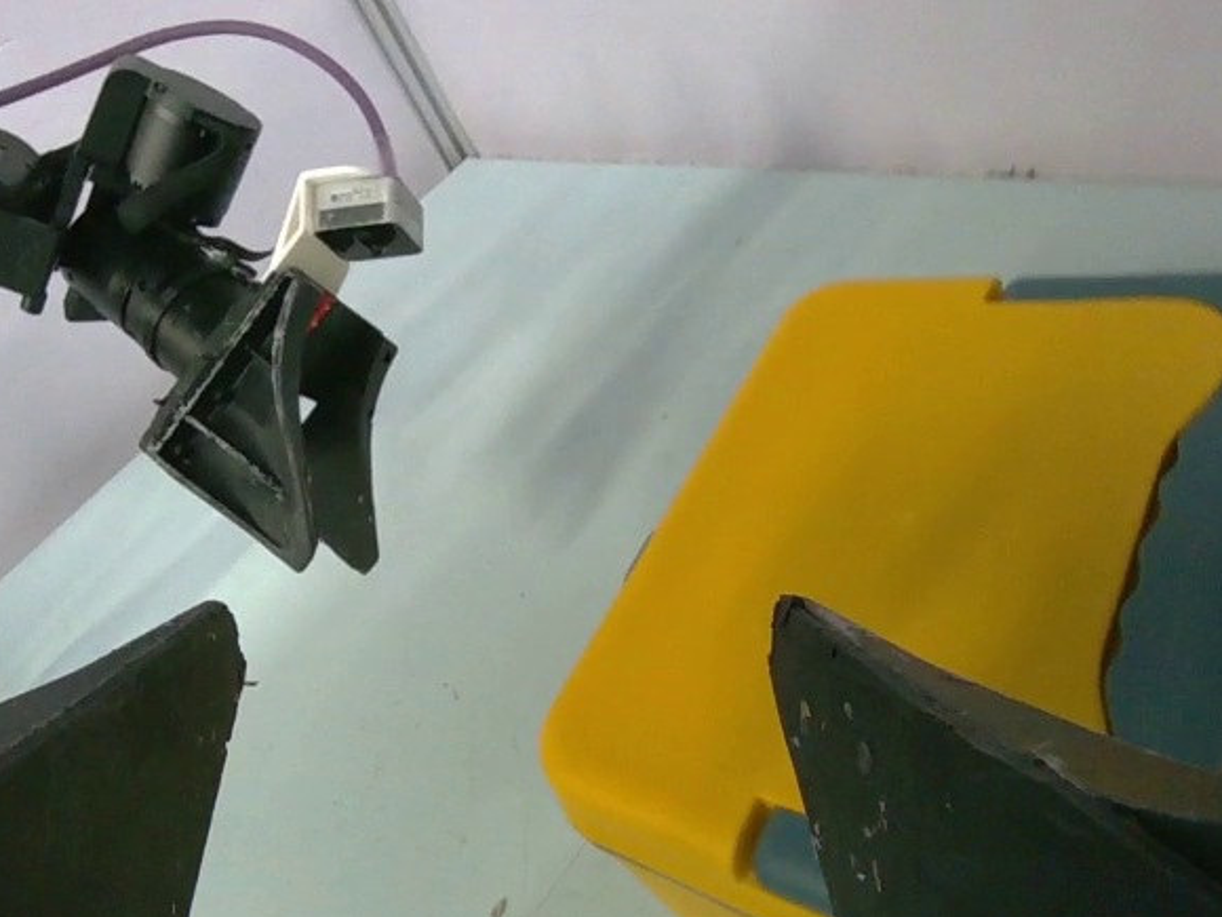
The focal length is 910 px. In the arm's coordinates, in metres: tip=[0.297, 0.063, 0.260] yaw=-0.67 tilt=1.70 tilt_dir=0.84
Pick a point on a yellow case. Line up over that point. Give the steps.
Yellow case: at (917, 490)
Spot straight below the gripper: (699, 881)
Offset right in the picture ~ 0.080 m
Offset up in the picture ~ 0.088 m
Picture right, in the arm's axes = (cos(yaw), sin(yaw)) = (cos(-0.67), sin(-0.67)) = (0.784, -0.621)
Picture up, in the arm's axes = (-sin(yaw), cos(yaw)) = (0.621, 0.784)
Move = offset right * picture right + offset up * picture up = 0.080 * (0.784, -0.621) + 0.088 * (0.621, 0.784) = (0.117, 0.019) m
Goal = tip + move = (0.297, 0.063) + (0.117, 0.019) = (0.414, 0.082) m
Distance to move = sqrt(0.117**2 + 0.019**2) = 0.119 m
Lined up to begin with (within 0.02 m)? 0.119 >= 0.02, so no
